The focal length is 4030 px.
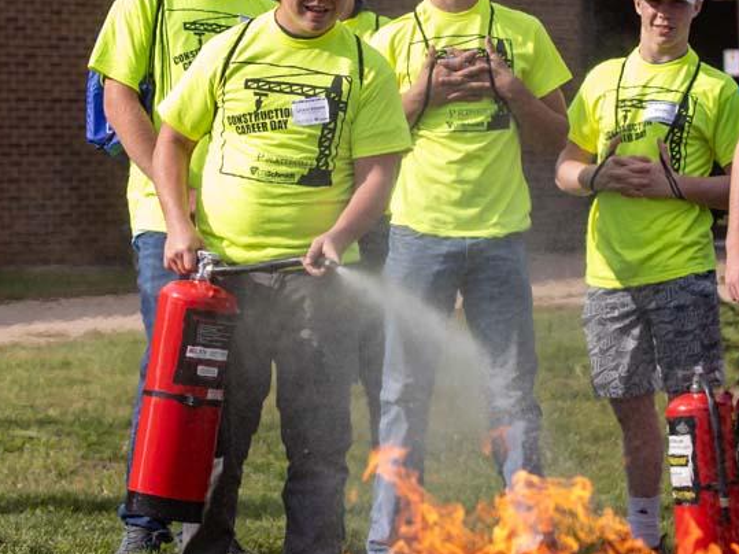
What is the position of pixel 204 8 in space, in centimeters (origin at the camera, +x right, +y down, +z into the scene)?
(-58, -94, 1411)

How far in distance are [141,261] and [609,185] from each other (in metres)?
1.67

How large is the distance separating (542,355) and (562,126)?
10946 millimetres

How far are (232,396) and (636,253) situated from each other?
2.52 m

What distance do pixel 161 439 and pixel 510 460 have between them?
90.4 inches

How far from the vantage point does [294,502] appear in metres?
12.2

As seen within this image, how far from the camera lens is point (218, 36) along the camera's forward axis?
1293 centimetres

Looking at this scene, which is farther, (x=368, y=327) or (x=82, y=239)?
(x=82, y=239)

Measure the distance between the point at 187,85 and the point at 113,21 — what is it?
1751 millimetres

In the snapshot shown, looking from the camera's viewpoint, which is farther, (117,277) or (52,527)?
(117,277)

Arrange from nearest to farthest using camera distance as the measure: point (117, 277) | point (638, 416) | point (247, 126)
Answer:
point (247, 126)
point (638, 416)
point (117, 277)

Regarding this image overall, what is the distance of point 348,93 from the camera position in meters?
12.2

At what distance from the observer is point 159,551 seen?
14273mm

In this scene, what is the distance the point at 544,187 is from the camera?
39426 mm

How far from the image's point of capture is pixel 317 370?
12.2 m

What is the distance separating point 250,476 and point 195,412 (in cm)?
672

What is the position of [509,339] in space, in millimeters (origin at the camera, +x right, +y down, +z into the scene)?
(485, 216, 13999)

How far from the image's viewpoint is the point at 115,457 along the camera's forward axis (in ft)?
64.4

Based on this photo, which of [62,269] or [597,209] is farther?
[62,269]

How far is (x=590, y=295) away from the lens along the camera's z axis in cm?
1462

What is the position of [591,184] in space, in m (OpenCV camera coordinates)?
(0.79, -0.33, 14.26)

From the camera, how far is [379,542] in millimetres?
13877

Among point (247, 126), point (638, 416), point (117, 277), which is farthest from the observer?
point (117, 277)
